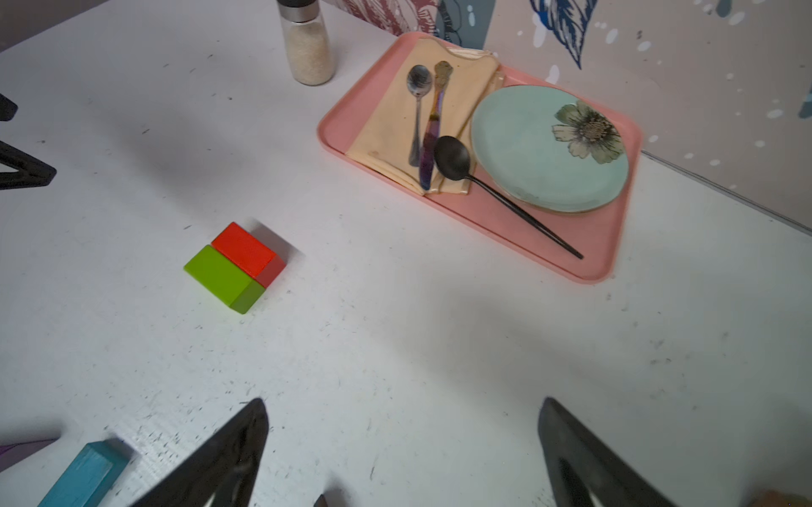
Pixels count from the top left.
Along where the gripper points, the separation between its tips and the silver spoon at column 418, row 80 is forty centimetres.
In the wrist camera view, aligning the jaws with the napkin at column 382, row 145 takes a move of three centimetres left and four centimetres up.
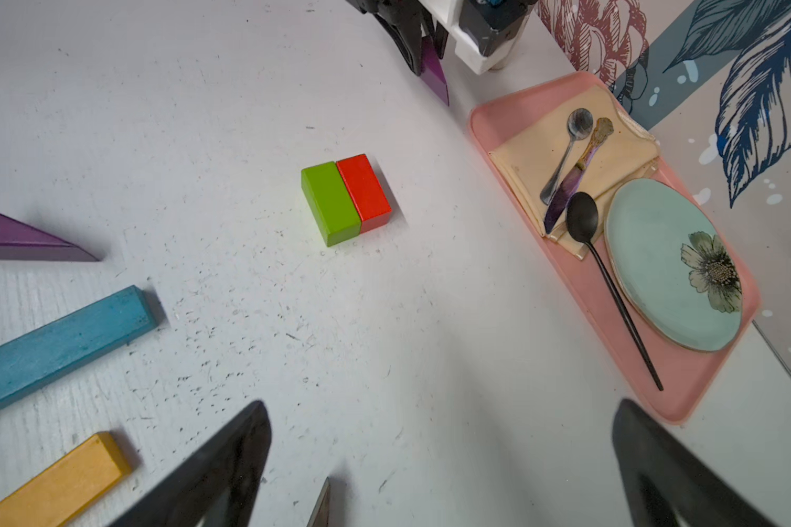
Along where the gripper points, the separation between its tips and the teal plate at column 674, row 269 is thirty centimetres.
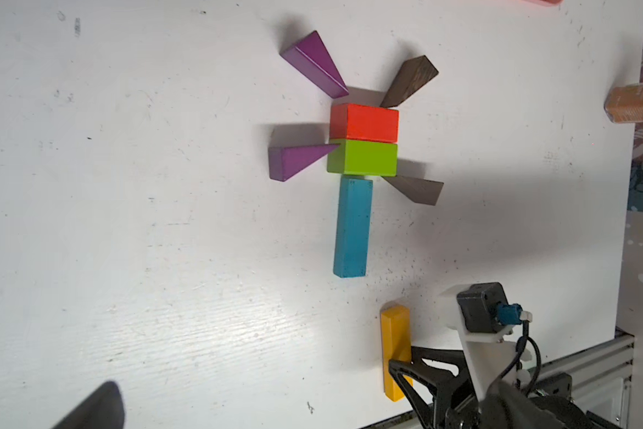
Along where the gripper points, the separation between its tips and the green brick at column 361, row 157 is twenty-five centimetres.
